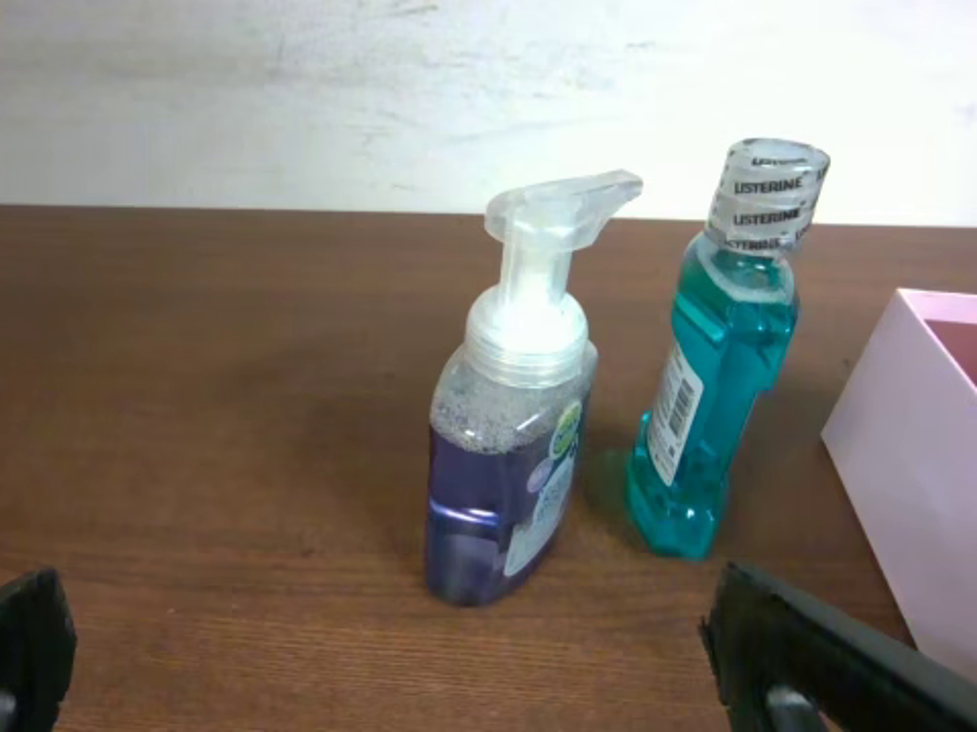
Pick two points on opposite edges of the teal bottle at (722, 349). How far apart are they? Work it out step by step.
Physical size ≈ 17.3 cm
Edge pixels: (665, 553), (782, 140)
Size in the image = sqrt((782 - 665)^2 + (553 - 140)^2) = 429 px
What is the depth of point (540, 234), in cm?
19.8
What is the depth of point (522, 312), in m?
0.215
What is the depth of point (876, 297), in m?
0.476
